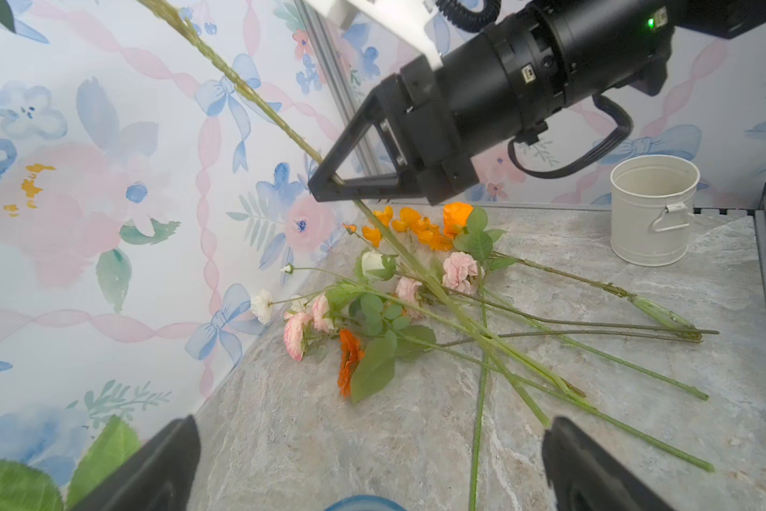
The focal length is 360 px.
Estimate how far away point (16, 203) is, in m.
0.46
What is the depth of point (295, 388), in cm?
58.9
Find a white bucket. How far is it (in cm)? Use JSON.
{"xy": [652, 180], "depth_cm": 51.4}
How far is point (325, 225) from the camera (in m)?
0.87
